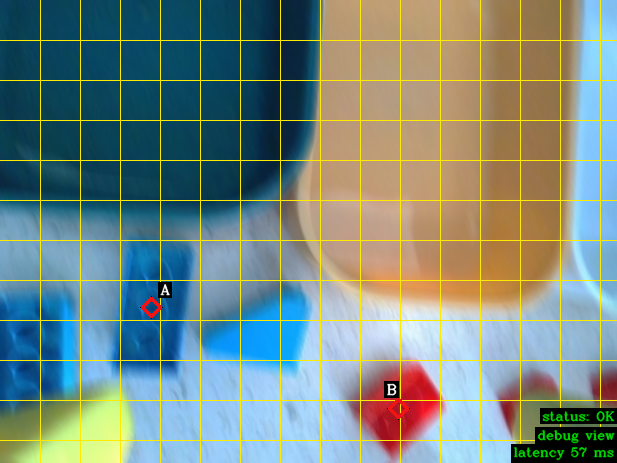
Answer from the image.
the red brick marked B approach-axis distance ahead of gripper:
113 mm.
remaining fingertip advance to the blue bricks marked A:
104 mm.
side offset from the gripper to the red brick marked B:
46 mm to the right.
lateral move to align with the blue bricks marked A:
84 mm to the left.
